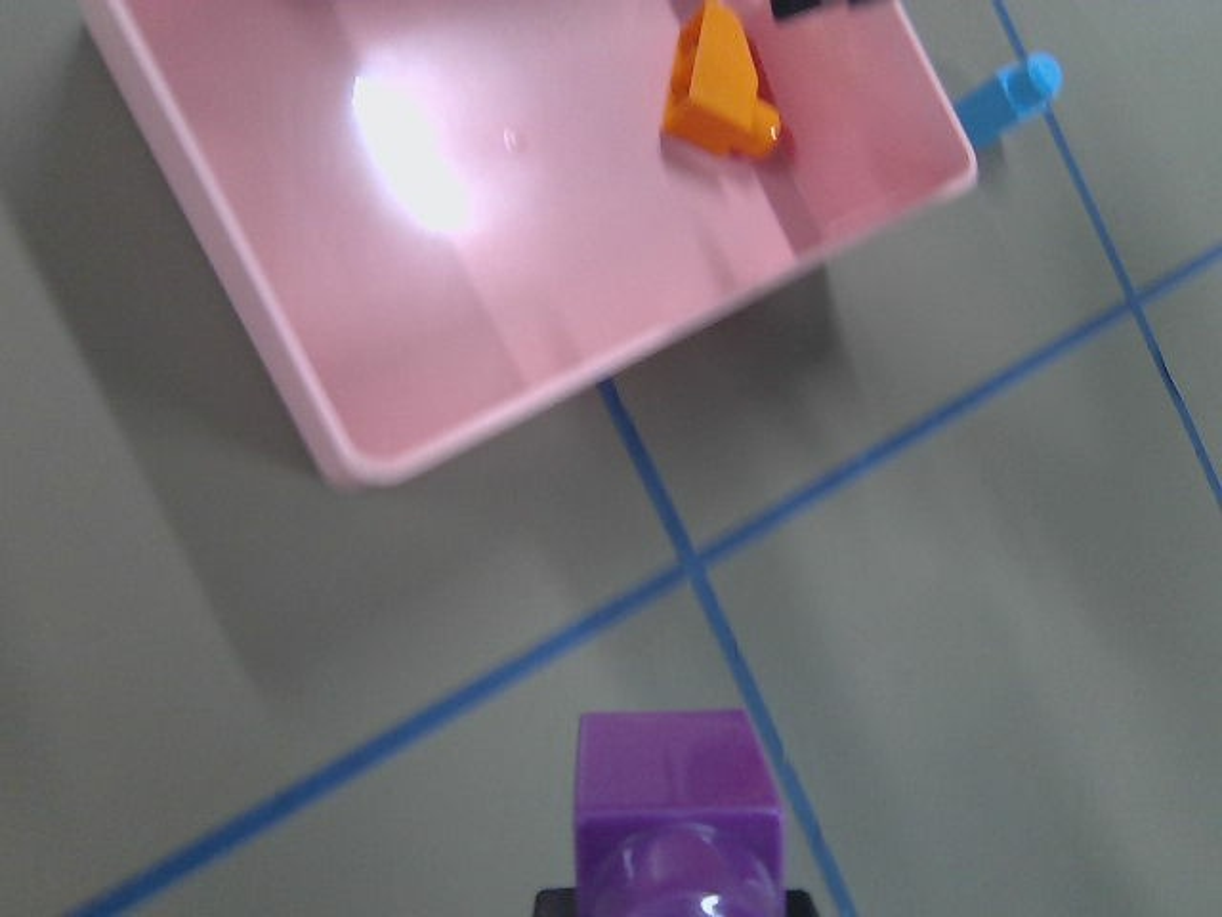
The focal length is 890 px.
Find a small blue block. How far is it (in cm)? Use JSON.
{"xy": [1020, 90], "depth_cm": 53.3}
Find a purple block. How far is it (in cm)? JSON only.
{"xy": [676, 816], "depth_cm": 14.8}
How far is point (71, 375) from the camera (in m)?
0.34
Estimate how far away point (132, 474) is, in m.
0.34
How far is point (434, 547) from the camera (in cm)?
38.6
